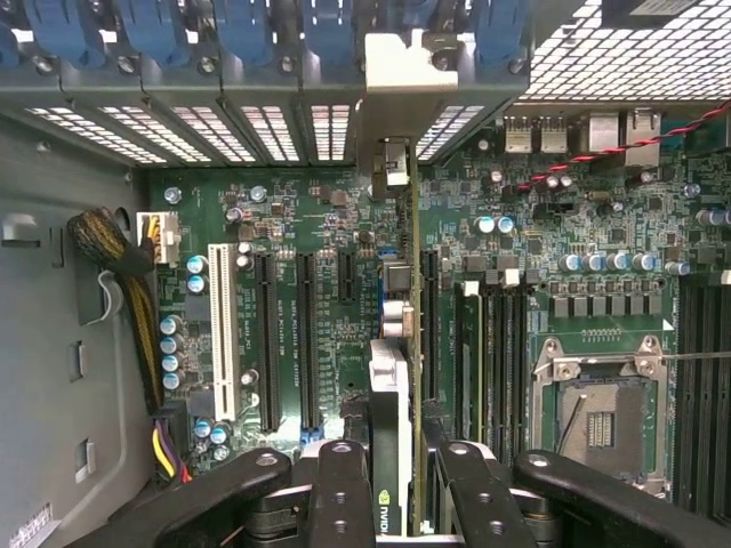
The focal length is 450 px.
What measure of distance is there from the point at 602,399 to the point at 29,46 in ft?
0.911

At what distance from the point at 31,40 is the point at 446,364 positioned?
205 mm

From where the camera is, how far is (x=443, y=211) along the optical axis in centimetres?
23.1

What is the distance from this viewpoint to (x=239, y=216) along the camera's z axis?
0.718 ft

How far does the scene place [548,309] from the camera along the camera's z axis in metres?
0.238

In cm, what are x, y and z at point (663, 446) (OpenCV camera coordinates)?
(16.6, 9.3, 24.7)

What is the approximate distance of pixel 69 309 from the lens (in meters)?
0.163

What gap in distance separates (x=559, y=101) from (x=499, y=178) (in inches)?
1.67

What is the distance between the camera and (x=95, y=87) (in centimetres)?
11.4

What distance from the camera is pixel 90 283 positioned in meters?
0.174

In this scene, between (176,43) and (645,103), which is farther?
(645,103)

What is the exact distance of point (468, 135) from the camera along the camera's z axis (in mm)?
172

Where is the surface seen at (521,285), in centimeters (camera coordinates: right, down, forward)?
(7.7, 0.3, 22.1)

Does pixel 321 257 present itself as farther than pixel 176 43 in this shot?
Yes

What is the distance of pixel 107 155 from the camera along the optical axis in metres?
0.182

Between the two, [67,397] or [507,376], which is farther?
[507,376]

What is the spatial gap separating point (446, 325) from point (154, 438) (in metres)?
0.148
